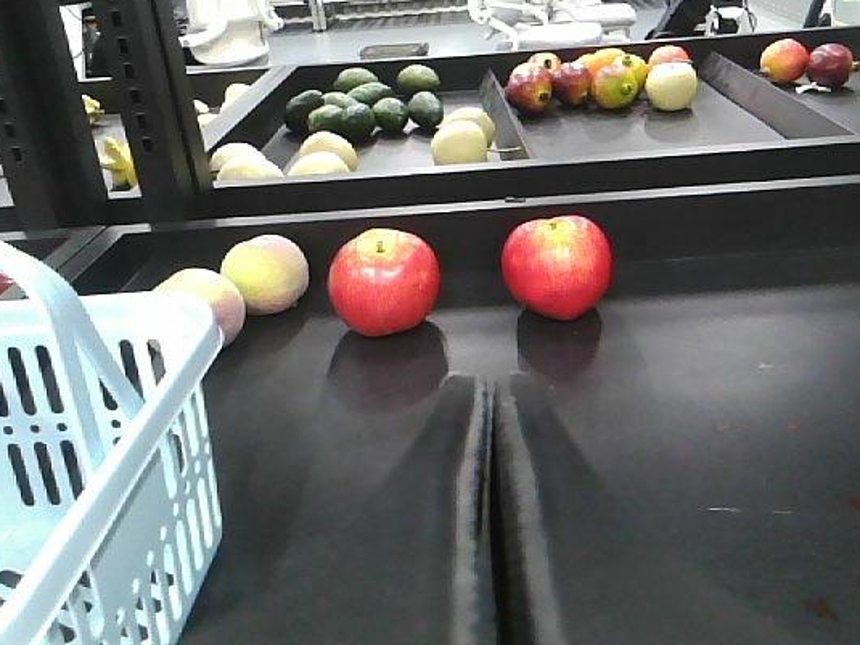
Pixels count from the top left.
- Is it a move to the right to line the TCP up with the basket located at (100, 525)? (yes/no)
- no
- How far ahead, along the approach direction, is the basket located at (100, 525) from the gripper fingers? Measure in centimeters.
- 14.6 cm
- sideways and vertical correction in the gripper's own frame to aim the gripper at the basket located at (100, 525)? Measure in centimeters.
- 14.6 cm to the left, 14.1 cm down
